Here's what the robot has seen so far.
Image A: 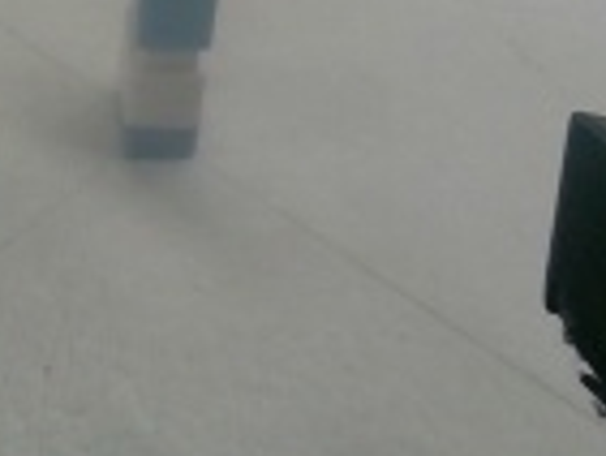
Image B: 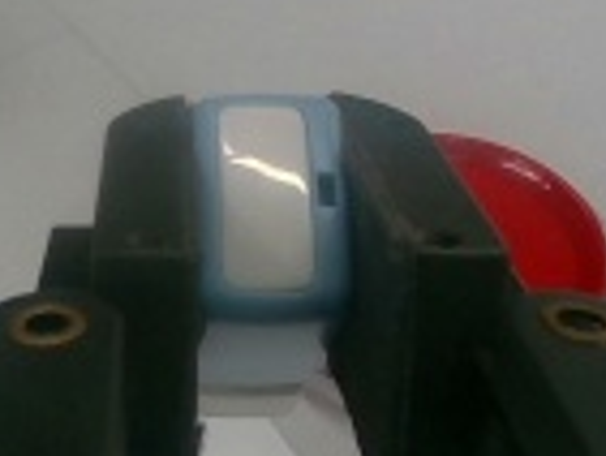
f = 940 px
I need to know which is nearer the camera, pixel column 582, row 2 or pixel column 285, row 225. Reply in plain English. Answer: Going with pixel column 285, row 225.
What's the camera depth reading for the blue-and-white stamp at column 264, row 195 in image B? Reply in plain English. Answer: Approximately 9.0 centimeters.
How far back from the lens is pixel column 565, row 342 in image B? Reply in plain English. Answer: It's 7.2 centimeters away.
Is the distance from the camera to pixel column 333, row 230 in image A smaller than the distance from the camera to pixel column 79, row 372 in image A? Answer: No.
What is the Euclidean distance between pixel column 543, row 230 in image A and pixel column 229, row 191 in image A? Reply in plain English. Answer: Around 6.8 centimeters.
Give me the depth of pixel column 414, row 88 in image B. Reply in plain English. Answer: About 28.3 centimeters.
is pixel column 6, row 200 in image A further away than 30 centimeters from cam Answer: No.
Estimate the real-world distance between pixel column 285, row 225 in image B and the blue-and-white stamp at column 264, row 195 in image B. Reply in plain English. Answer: About 0.4 centimeters, straight-line.
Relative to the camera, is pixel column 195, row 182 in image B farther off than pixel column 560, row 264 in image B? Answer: No.
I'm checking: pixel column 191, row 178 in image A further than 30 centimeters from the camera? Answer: No.
